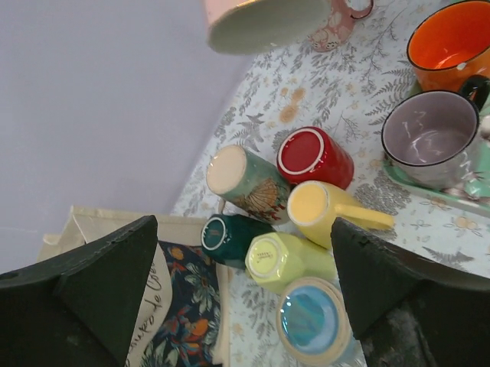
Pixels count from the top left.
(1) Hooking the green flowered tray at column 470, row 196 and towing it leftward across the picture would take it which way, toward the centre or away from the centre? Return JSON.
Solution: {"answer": "toward the centre"}
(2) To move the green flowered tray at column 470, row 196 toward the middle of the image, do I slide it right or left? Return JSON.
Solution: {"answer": "left"}
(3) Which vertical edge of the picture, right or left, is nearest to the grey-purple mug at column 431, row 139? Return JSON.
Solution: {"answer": "right"}
